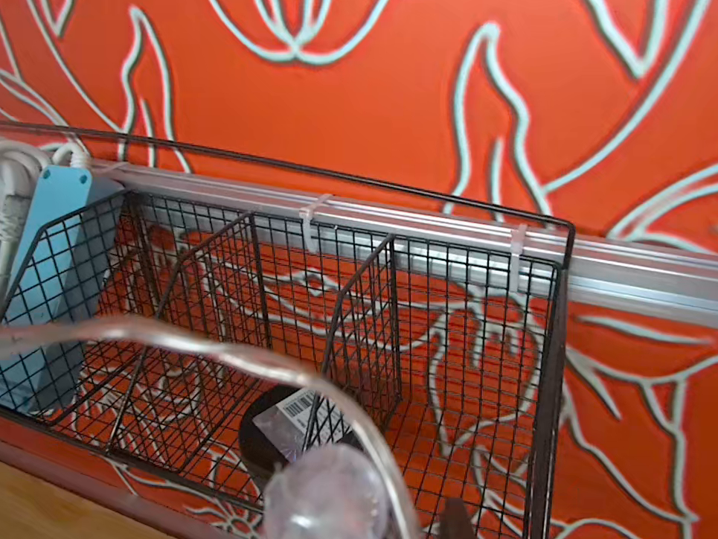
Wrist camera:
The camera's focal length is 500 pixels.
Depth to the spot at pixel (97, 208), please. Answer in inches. Approx. 15.3 in
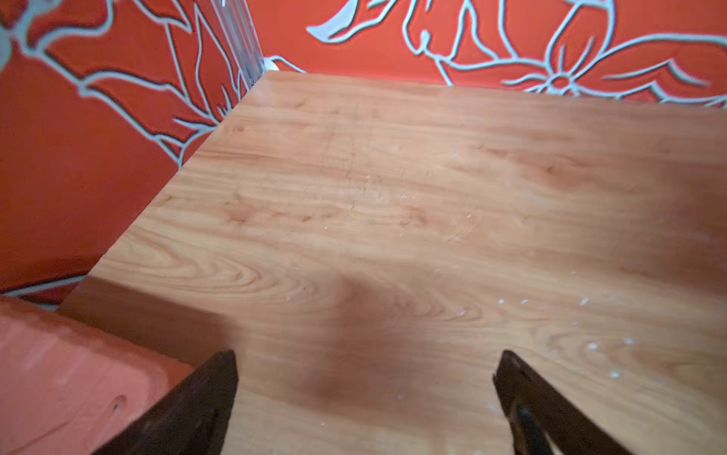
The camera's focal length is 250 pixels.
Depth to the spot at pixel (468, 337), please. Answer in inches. Approx. 7.4 in
